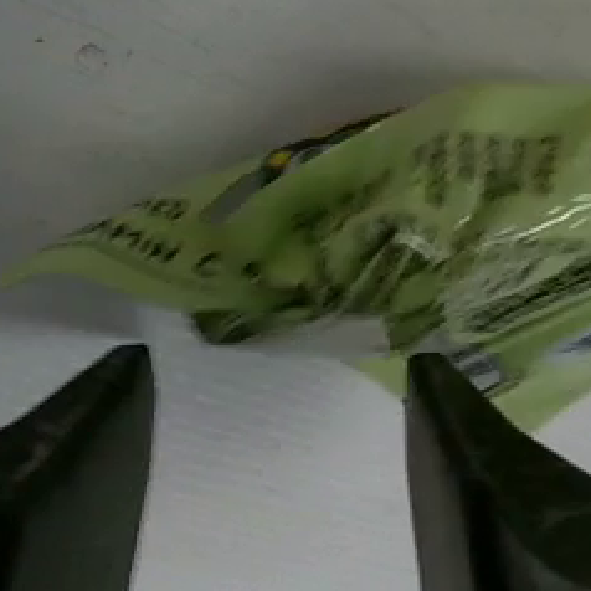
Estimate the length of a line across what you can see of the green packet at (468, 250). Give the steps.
Actual size ≈ 3.7 cm
Edges: (459, 365), (483, 88)
Size in the image = √((483 − 459)² + (365 − 88)²) = 278 px
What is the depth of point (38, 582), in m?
0.080
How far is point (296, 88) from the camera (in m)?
0.135
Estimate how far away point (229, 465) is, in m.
0.180
